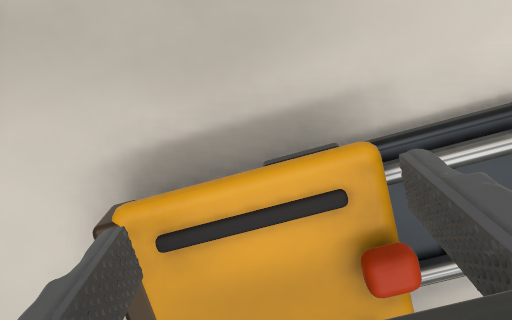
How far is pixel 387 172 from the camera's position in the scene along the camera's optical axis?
0.744 feet

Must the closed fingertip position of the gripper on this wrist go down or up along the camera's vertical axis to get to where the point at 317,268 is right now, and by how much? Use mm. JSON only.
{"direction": "down", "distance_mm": 28}

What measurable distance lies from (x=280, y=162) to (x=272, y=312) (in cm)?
7.4

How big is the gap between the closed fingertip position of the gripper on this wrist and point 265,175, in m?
0.029

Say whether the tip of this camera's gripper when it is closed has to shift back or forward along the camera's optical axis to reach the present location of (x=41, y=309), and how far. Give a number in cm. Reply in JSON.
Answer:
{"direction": "back", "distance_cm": 5.3}

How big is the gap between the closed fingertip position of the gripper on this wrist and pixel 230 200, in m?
0.029

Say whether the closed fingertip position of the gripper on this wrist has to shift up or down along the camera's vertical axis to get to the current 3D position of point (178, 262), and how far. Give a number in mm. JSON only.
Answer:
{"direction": "down", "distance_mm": 25}

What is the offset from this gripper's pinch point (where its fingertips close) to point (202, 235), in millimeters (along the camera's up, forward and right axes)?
(-11, 23, -28)

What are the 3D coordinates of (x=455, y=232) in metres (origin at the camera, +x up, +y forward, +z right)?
(-0.021, 0.131, 0.057)

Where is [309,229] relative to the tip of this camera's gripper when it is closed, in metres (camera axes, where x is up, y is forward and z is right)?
(-0.009, 0.027, 0.021)

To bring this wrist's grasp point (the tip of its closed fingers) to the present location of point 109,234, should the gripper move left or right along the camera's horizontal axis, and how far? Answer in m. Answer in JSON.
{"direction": "left", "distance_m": 0.060}

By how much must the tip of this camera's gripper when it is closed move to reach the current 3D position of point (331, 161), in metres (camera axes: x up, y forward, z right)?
(0.022, 0.021, 0.030)

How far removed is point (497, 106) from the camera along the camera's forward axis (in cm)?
23.8

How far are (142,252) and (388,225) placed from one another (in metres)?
0.115

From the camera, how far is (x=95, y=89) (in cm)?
24.3

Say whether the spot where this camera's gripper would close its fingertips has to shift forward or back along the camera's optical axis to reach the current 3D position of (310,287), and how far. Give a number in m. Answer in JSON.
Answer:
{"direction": "forward", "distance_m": 0.035}

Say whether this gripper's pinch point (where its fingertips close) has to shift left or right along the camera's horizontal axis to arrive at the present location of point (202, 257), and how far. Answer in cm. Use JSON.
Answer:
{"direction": "left", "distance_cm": 2.9}

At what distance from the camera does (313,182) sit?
0.674ft

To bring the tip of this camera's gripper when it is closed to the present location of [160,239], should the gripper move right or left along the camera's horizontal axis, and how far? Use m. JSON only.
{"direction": "left", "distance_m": 0.047}

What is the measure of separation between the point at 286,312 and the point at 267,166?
72 millimetres
